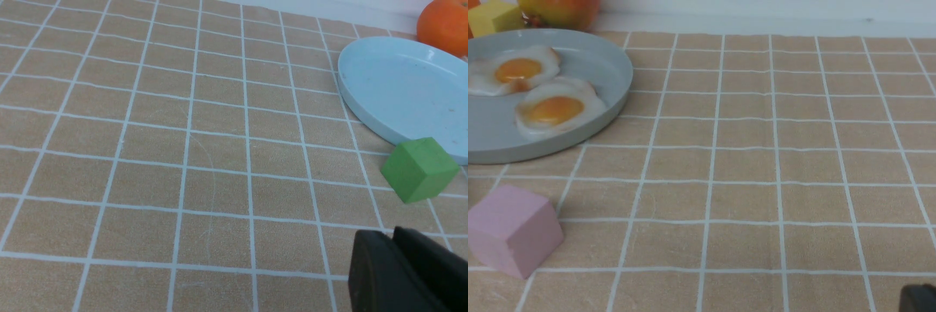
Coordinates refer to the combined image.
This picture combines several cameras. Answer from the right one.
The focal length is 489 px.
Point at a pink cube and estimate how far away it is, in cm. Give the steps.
Location: (510, 229)
Opposite edges: (480, 261), (544, 197)
Size in the image = sqrt((544 - 480)^2 + (261 - 197)^2) = 91 px
True size: about 5.2 cm
Depth = focal length * true size / size in the image = 489 * 5.2 / 91 = 27.9 cm
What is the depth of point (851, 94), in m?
0.436
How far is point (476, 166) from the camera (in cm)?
35.0
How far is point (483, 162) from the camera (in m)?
0.346
